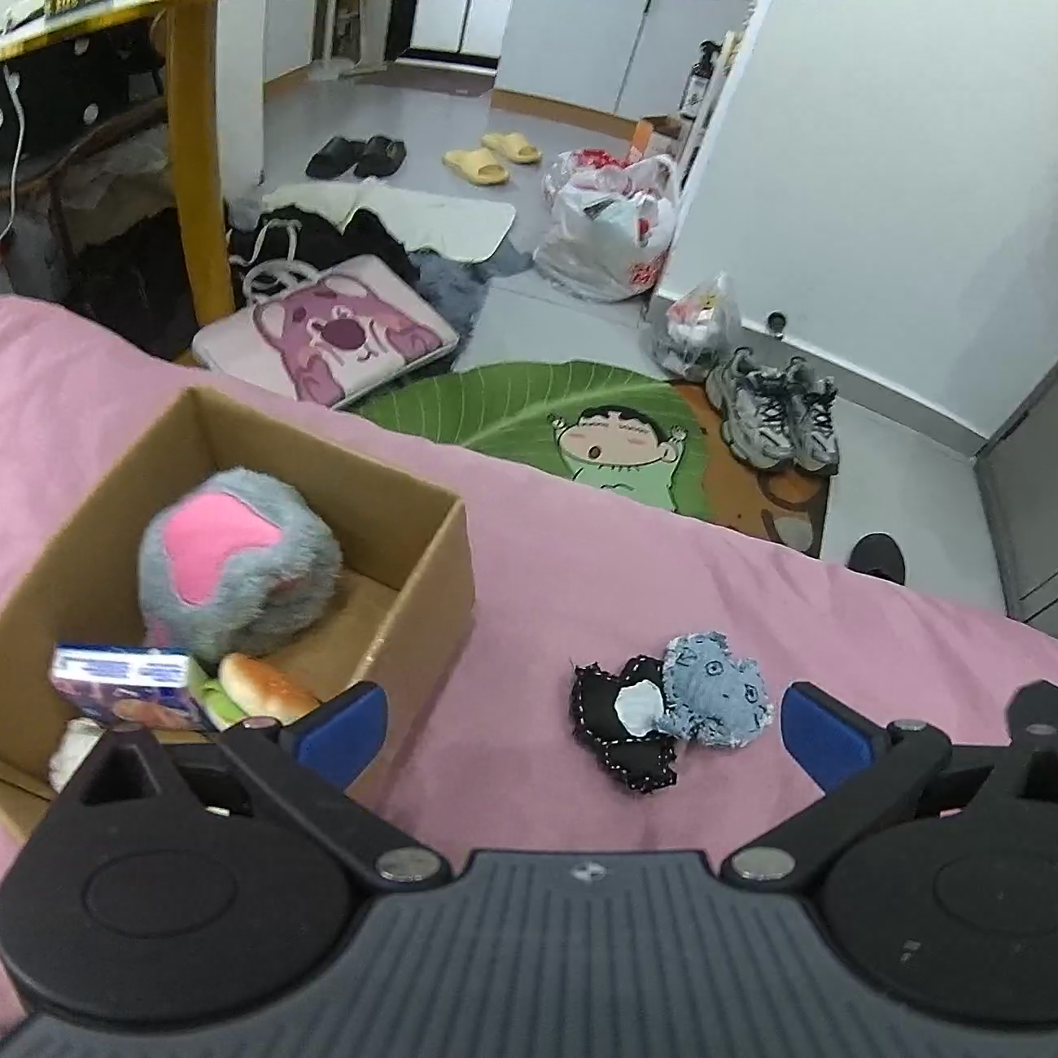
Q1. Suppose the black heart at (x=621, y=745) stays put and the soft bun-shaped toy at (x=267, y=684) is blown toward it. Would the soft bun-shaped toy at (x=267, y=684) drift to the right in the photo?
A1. yes

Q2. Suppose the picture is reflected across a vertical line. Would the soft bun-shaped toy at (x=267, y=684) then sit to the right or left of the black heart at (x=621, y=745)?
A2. right

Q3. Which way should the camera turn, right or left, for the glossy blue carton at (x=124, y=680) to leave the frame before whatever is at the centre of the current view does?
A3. right

